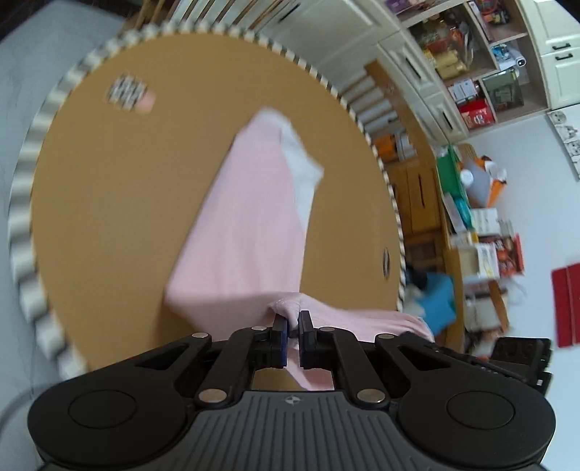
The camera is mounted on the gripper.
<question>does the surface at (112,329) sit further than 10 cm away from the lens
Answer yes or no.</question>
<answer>yes</answer>
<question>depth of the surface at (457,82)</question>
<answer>101.1 cm</answer>
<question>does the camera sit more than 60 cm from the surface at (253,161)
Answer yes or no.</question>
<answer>no</answer>
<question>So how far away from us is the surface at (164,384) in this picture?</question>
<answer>6.2 cm</answer>
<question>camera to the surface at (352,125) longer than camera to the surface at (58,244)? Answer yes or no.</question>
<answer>yes</answer>
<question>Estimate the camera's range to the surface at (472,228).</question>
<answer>93.9 cm</answer>
